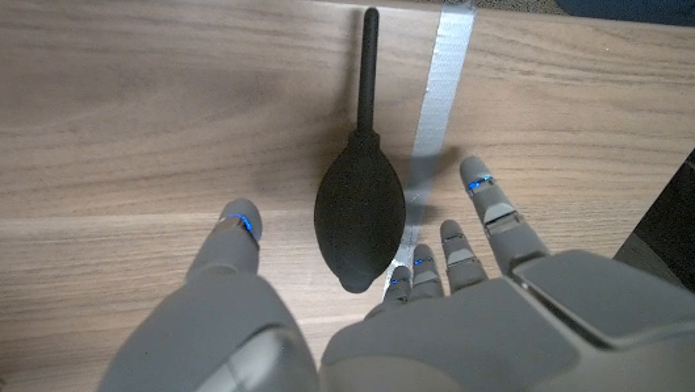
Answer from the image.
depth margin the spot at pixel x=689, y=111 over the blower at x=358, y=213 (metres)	0.06
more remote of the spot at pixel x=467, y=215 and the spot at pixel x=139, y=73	spot at pixel x=467, y=215
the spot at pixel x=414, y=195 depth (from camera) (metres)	0.20
